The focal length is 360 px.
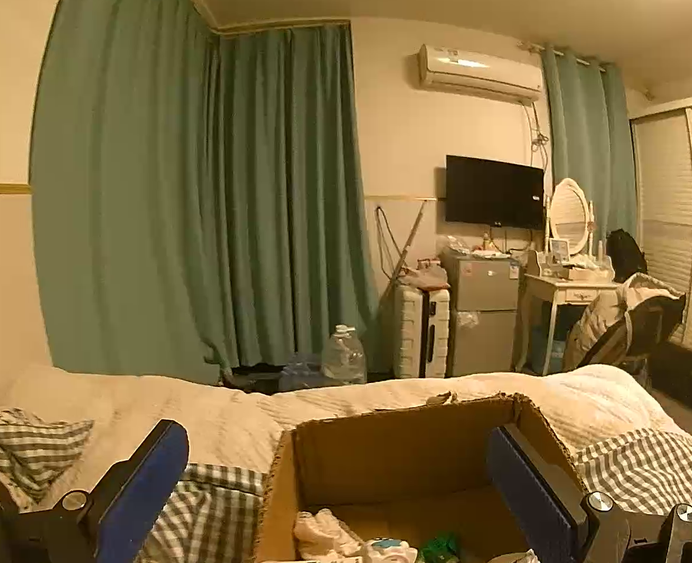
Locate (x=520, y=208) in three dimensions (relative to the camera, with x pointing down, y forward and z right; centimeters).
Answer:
(-51.1, 220.7, 116.7)

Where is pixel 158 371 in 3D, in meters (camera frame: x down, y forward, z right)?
(0.362, 1.343, -0.786)

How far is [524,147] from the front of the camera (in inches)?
86.65

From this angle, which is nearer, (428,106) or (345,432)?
(345,432)

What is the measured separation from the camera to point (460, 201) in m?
2.206

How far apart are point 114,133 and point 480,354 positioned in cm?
210.7

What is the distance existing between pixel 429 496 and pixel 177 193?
1742 mm

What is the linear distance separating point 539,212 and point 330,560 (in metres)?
2.486

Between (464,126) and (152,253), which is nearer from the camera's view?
(152,253)

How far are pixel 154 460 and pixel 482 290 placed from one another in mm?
2044

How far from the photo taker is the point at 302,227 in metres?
2.288

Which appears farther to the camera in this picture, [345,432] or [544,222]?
[544,222]

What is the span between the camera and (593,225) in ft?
7.136

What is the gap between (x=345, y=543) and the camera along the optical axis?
0.303 metres

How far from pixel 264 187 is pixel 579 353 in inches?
81.24

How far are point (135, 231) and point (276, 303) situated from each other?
1.215 meters

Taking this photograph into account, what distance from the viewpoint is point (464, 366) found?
1.989m

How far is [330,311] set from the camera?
2.355 metres

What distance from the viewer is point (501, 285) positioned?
6.447ft

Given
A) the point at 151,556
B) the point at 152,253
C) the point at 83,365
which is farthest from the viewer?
the point at 152,253

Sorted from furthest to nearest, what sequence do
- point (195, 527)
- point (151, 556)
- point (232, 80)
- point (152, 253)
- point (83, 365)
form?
point (232, 80), point (152, 253), point (83, 365), point (195, 527), point (151, 556)

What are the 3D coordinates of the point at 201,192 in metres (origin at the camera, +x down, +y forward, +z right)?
(-0.531, 1.953, -0.832)

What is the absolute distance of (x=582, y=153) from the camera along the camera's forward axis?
2.141 m
